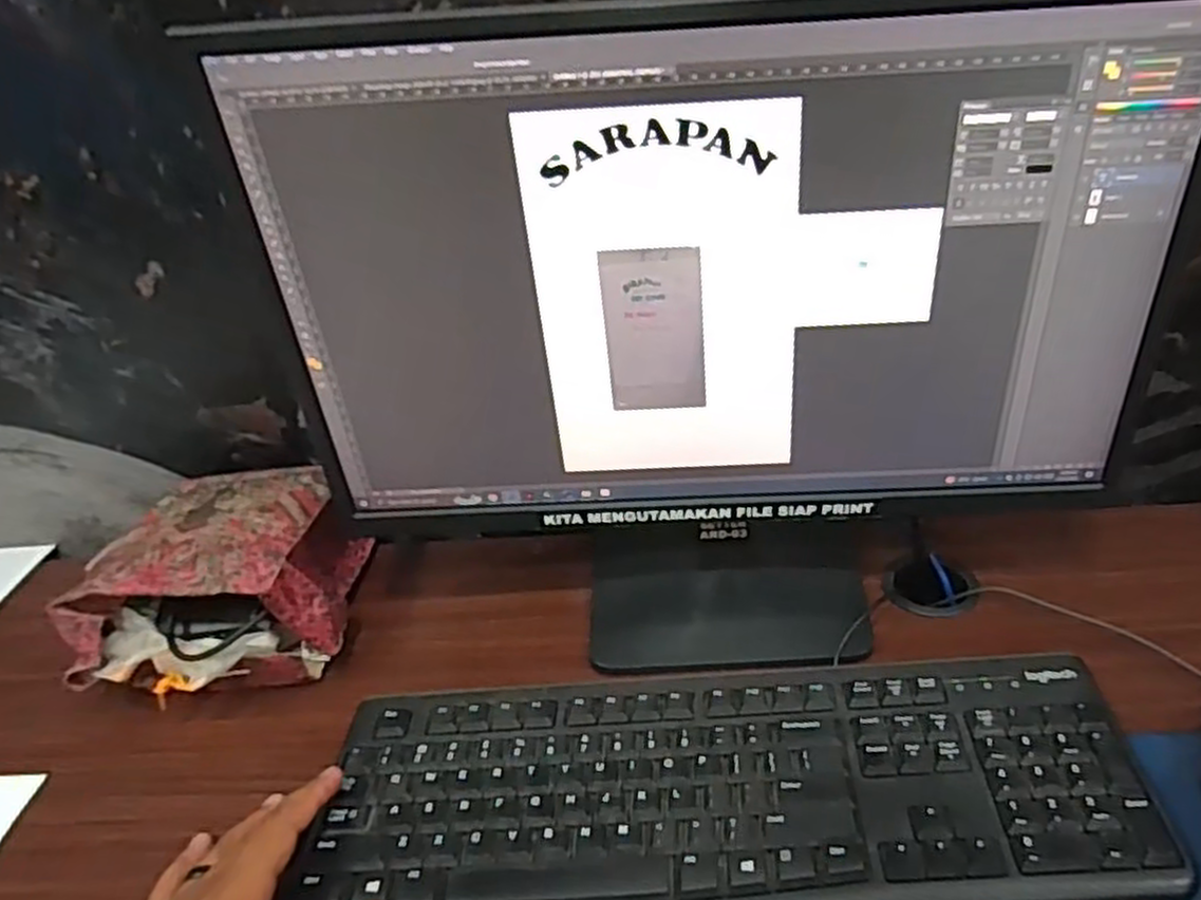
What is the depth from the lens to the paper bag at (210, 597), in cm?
55.4
